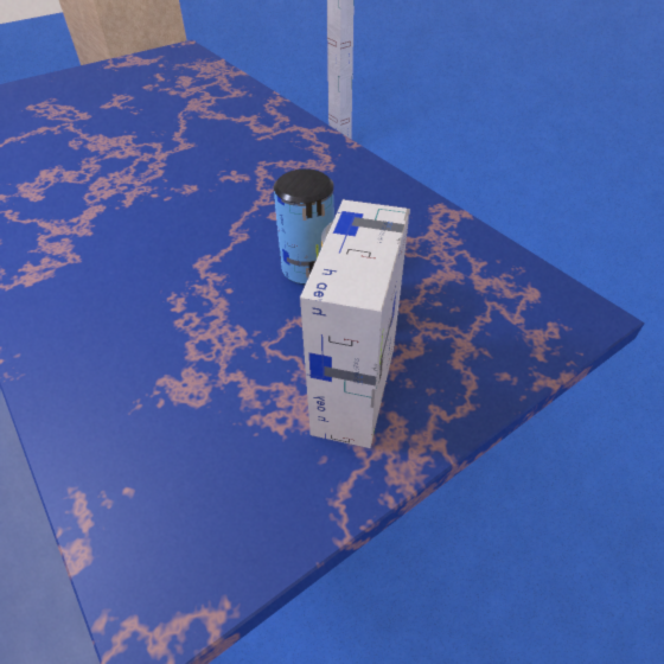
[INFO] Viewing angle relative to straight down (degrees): 43
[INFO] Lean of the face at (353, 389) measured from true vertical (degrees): 0
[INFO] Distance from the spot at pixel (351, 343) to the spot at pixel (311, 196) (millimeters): 228
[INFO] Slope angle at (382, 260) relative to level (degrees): 0
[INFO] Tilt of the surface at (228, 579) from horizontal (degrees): 0
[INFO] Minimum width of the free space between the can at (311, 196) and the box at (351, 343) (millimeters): 95
